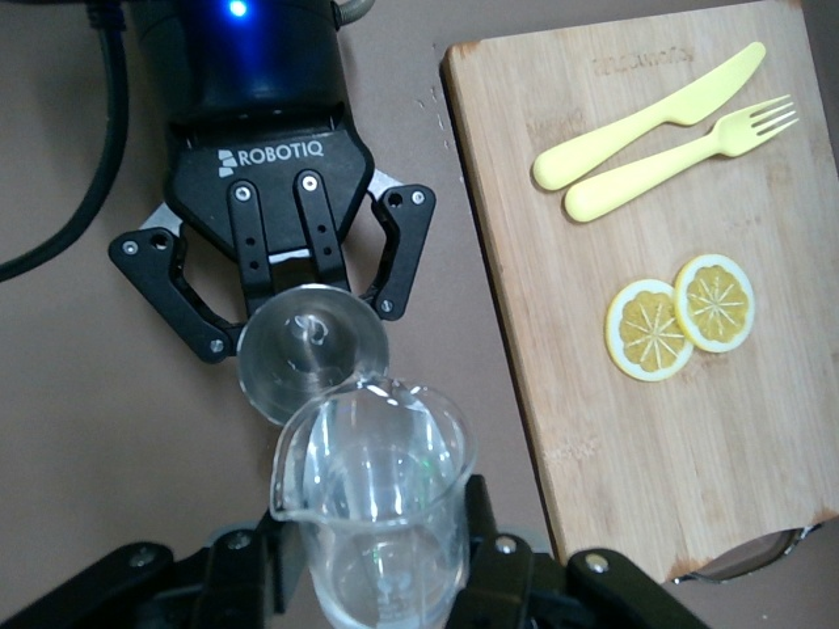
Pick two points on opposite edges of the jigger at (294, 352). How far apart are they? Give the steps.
True size ≈ 5.0 cm
Edges: (239, 380), (374, 312)
Size in pixels = sqrt((374 - 239)^2 + (380 - 312)^2) = 151 px
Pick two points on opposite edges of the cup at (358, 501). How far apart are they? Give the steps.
True size ≈ 5.1 cm
Edges: (270, 501), (464, 501)
Size in pixels = 464 - 270 = 194 px
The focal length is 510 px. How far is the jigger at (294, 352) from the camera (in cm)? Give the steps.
Depth = focal length * true size / size in pixels = 510 * 5.0 / 151 = 16.9 cm
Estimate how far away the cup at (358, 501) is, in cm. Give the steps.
Depth = focal length * true size / size in pixels = 510 * 5.1 / 194 = 13.4 cm
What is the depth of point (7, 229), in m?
0.251
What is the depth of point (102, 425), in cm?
25.7
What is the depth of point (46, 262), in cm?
25.4
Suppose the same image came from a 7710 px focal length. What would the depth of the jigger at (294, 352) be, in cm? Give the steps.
Depth = focal length * true size / size in pixels = 7710 * 5.0 / 151 = 255.3 cm
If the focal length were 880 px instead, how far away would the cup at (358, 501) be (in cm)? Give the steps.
Depth = focal length * true size / size in pixels = 880 * 5.1 / 194 = 23.1 cm
